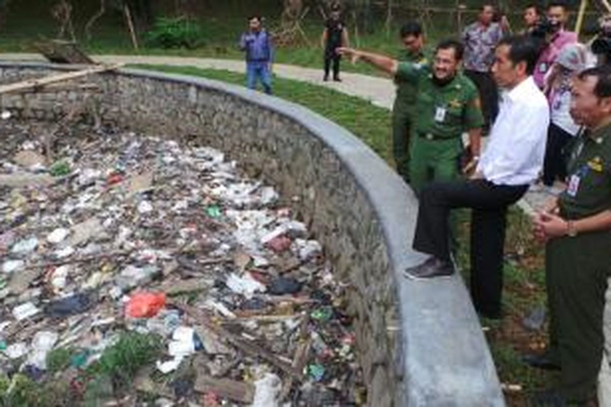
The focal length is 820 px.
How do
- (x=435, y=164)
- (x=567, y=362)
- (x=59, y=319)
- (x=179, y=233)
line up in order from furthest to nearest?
1. (x=179, y=233)
2. (x=59, y=319)
3. (x=435, y=164)
4. (x=567, y=362)

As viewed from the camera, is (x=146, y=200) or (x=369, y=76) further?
(x=369, y=76)

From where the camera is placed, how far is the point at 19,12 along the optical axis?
28609 millimetres

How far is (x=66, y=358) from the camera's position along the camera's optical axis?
261 inches

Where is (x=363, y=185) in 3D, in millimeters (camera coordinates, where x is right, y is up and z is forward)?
(458, 138, 6402)

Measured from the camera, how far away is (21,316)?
776 centimetres

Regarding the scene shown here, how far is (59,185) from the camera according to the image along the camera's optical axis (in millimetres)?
12000

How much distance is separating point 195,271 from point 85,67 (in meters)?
7.95

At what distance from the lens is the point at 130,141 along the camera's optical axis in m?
13.9

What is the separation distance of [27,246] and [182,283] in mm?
2861

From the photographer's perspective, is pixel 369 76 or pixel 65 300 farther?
pixel 369 76

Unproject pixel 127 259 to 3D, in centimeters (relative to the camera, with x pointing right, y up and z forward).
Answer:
(-184, -58, 841)

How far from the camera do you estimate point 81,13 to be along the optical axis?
1134 inches

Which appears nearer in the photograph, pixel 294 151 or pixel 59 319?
pixel 59 319

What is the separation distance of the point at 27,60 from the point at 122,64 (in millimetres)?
3521

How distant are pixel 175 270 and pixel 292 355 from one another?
76.9 inches

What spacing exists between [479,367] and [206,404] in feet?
9.67

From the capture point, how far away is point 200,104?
12.4m

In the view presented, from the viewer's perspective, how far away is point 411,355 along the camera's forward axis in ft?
12.2

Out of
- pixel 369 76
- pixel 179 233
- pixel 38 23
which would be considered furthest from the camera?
pixel 38 23

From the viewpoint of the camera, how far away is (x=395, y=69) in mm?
6191

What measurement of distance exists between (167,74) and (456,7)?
53.3 ft

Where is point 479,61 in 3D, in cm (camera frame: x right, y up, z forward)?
(215, 175, 1005)
